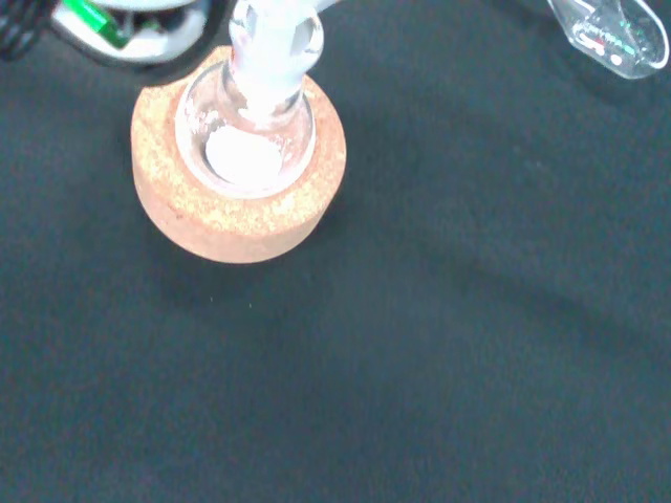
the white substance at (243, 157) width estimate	2.7cm
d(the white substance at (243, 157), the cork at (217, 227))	2.7cm
